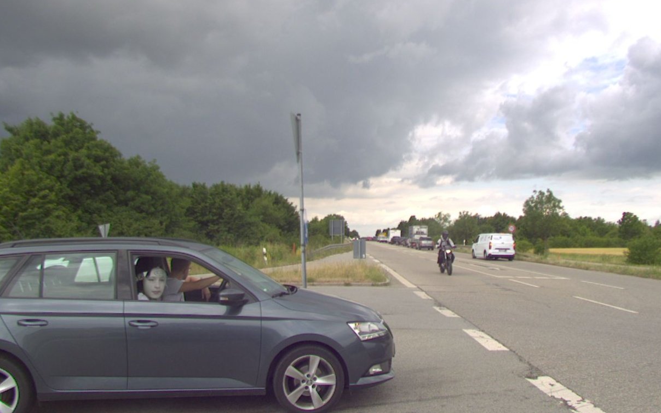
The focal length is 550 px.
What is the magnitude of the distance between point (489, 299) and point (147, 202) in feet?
95.8

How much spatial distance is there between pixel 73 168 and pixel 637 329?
1304 inches

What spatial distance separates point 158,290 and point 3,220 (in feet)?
100

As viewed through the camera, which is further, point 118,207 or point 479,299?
point 118,207

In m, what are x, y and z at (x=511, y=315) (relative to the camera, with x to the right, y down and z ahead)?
(3.51, 2.05, 10.33)

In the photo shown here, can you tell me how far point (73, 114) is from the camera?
3706 cm

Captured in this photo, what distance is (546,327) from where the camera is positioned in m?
8.89

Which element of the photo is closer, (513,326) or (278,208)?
(513,326)

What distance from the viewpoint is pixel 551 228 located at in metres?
53.9

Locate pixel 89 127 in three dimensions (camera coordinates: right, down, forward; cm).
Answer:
(-1619, -513, 3775)

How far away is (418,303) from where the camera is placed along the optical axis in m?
12.1

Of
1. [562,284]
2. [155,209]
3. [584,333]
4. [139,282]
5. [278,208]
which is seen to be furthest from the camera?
[278,208]

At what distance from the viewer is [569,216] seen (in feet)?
177

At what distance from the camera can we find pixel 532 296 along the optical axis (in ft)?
45.0

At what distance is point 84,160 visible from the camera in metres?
34.6

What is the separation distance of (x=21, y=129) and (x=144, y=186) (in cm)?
913

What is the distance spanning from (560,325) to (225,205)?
38.3m

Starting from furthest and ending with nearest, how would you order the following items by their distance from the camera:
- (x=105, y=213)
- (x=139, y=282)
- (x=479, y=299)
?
(x=105, y=213)
(x=479, y=299)
(x=139, y=282)

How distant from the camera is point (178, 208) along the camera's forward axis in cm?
4040

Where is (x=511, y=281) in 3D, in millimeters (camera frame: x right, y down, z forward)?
(6405, 2588, 18969)

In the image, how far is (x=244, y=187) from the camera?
60.7 m

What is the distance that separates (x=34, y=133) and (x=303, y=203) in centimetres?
3330

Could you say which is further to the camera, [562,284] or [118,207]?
[118,207]
